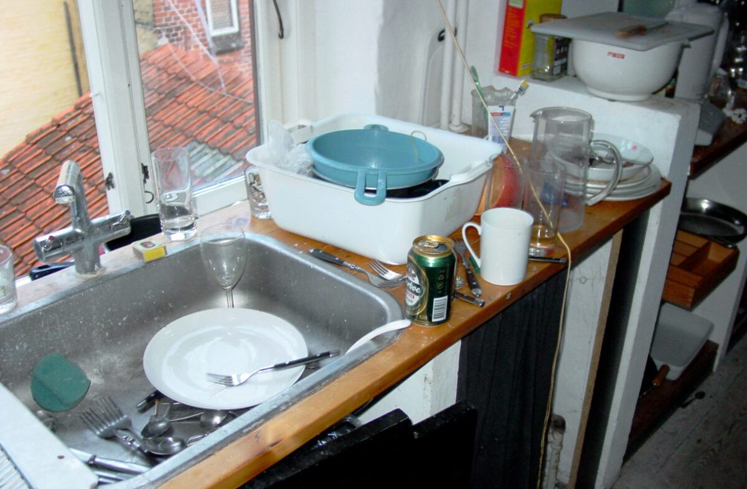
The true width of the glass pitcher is 16 centimeters.
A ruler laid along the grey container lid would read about 35 centimeters.
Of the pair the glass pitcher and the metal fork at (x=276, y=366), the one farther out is the glass pitcher.
